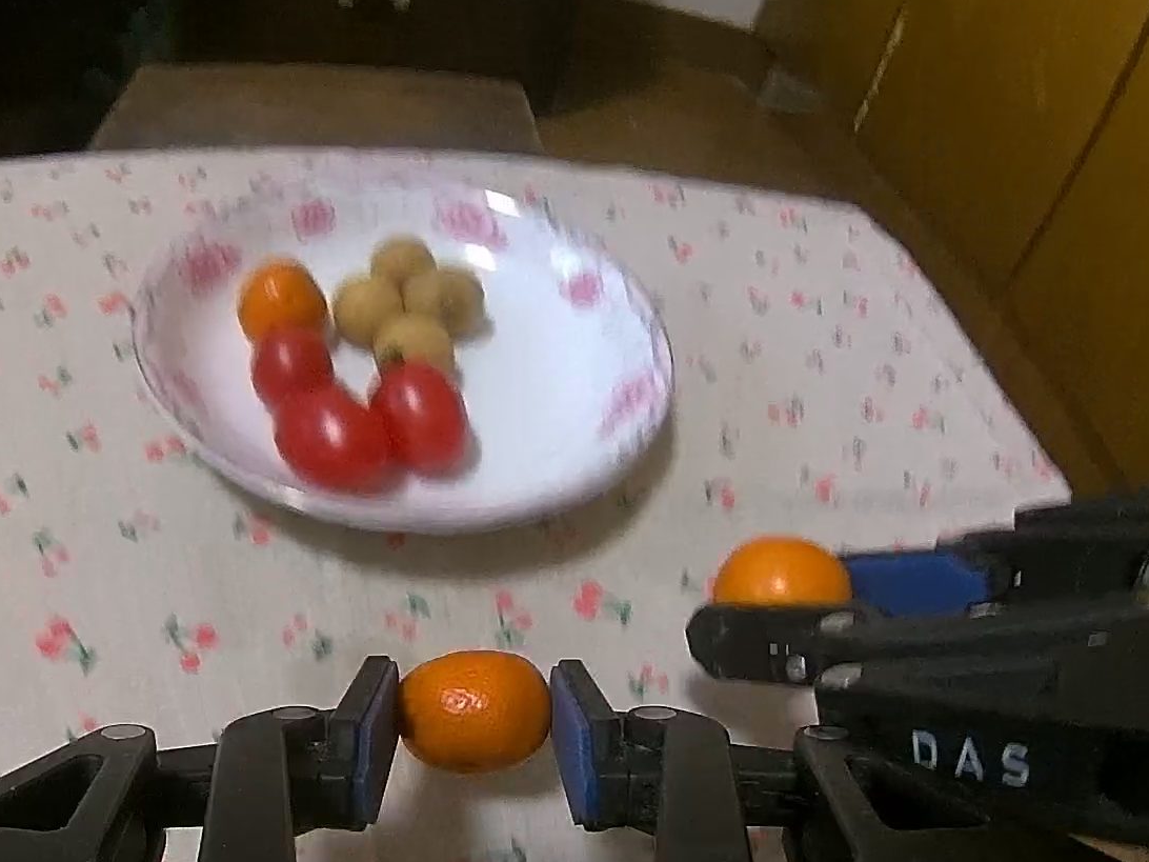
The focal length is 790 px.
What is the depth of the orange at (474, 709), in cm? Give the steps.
True span: about 2.3 cm
Opposite edges: (471, 652), (479, 771)
Span in the image = sqrt((479 - 471)^2 + (771 - 652)^2) = 119 px
Depth = focal length * true span / span in the image = 790 * 2.3 / 119 = 15.3 cm
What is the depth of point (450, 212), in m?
0.32
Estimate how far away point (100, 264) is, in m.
0.31
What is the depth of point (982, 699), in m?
0.09
